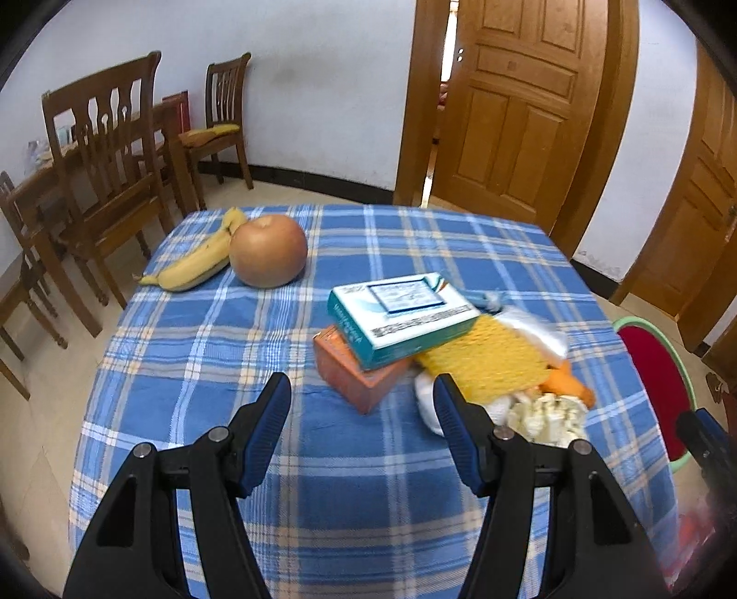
Q1. What's the camera depth reading for pixel 439,147? Reply in plain English.
A1. The distance from the camera to pixel 439,147 is 145.2 centimeters.

Q2. Is there an orange box in this image? True or false?
A2. True

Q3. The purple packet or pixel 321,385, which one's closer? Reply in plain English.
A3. I can't see the purple packet here.

Q4. Camera distance of the checked worktop at 322,497? Reply in plain English.
A4. As far as I can tell, the checked worktop at 322,497 is 14.1 centimeters from the camera.

Q5. Find a teal carton. Give the pixel, then the depth in centimeters.
A5. 400,317, 15.8 centimeters

Q6. Is pixel 501,372 less than 22 centimeters away from where the picture was taken? True or false?
A6. True

